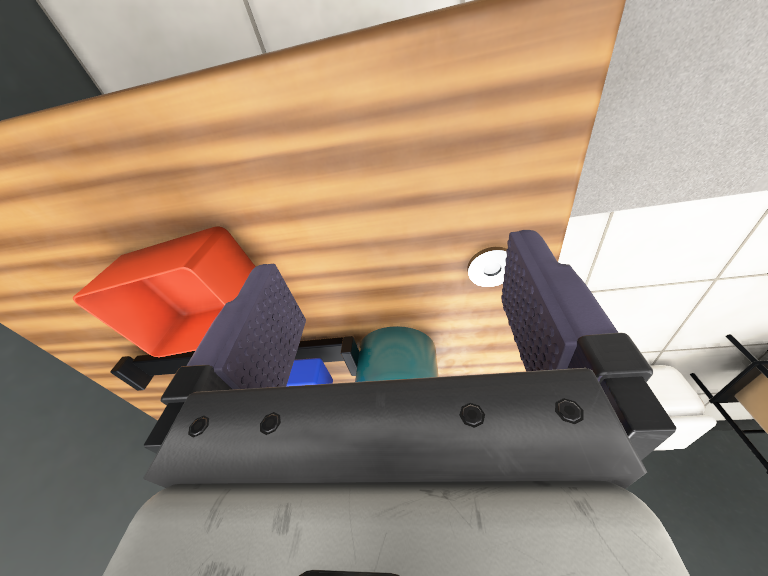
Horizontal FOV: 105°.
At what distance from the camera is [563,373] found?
61 mm

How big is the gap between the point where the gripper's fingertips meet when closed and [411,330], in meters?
0.372

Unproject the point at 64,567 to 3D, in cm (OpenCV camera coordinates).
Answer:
(-83.7, 73.2, 77.4)

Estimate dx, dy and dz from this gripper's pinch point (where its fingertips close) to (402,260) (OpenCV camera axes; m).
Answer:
(0.022, -0.035, 0.274)

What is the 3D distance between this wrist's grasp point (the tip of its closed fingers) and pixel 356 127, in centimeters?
22.9

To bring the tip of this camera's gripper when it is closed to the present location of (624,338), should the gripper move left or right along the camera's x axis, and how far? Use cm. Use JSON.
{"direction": "right", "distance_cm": 5.3}

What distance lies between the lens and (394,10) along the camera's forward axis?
841mm

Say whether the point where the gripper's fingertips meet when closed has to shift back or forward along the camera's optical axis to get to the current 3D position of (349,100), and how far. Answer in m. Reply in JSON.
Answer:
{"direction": "forward", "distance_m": 0.148}

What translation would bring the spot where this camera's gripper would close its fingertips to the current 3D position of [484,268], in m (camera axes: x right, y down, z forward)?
(0.134, -0.024, 0.274)

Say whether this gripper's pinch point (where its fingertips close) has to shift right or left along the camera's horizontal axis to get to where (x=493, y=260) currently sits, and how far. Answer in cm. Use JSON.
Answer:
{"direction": "right", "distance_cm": 14.1}

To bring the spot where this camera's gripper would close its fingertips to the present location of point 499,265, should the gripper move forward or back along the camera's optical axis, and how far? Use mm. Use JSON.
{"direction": "forward", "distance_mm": 269}

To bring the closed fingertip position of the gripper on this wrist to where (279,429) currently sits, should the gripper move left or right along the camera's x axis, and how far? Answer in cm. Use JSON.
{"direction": "left", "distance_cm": 2.6}

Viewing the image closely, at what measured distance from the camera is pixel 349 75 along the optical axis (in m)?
0.266

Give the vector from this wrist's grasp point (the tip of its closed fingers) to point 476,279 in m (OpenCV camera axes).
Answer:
(0.125, -0.009, 0.281)

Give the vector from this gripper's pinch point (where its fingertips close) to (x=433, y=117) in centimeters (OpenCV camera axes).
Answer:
(4.4, -16.3, 15.5)

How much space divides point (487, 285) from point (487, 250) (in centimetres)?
6.0

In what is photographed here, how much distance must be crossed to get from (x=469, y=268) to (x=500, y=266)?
43 millimetres

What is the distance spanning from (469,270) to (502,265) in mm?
43

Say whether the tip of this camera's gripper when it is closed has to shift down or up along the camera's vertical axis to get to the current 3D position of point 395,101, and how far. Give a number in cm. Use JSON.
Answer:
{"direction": "up", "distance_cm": 17.3}

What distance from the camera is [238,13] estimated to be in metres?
0.857
